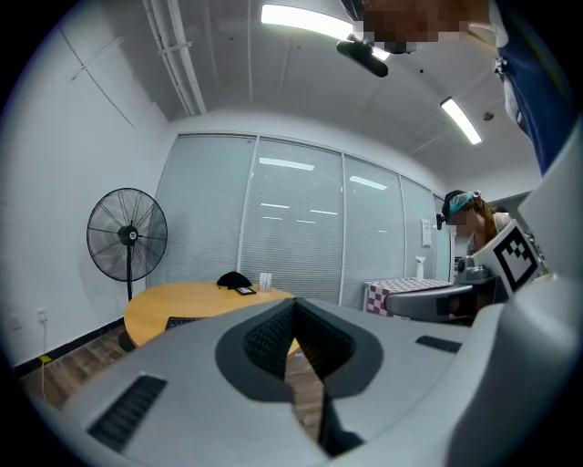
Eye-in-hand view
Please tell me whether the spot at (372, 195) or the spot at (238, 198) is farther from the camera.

The spot at (372, 195).

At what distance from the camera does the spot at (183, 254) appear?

~1.16 m.

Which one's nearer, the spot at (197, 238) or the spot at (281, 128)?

The spot at (197, 238).

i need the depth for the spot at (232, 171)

~1.35 m.

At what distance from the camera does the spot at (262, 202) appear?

~1.38 m.

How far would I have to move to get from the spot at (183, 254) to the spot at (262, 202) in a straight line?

~0.97 m.

